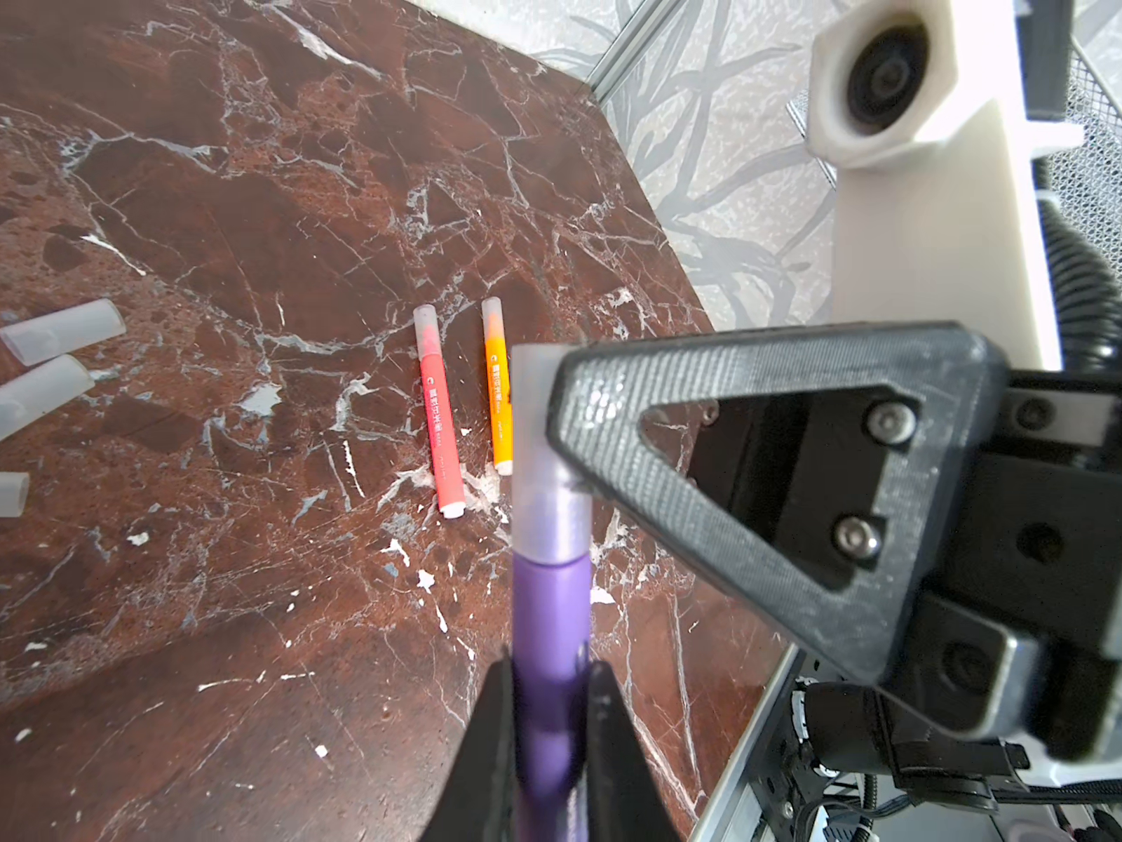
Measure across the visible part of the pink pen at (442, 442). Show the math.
Physical size ~ 13.5 cm
Edge pixels: (421, 305), (454, 517)
Size in the image = sqrt((454 - 421)**2 + (517 - 305)**2) = 215 px
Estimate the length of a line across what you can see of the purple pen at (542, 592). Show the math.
Physical size ~ 1.3 cm
Edge pixels: (513, 593), (589, 592)
Size in the image = sqrt((589 - 513)**2 + (593 - 592)**2) = 76 px
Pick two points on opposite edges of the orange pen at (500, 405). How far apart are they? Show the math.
Physical size ~ 13.3 cm
Edge pixels: (492, 297), (506, 475)
Size in the image = sqrt((506 - 492)**2 + (475 - 297)**2) = 179 px
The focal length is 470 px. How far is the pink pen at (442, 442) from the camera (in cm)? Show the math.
Depth = focal length * physical size / size in the image = 470 * 13.5 / 215 = 29.5 cm
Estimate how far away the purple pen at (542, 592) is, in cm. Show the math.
Depth = focal length * physical size / size in the image = 470 * 1.3 / 76 = 8.0 cm
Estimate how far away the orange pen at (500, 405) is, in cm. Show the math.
Depth = focal length * physical size / size in the image = 470 * 13.3 / 179 = 34.9 cm
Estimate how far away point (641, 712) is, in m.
0.323
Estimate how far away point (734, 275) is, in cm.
69.2
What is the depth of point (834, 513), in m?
0.093
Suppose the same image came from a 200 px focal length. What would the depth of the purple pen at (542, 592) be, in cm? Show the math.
Depth = focal length * physical size / size in the image = 200 * 1.3 / 76 = 3.4 cm
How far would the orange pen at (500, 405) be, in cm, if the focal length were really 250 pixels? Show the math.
Depth = focal length * physical size / size in the image = 250 * 13.3 / 179 = 18.6 cm
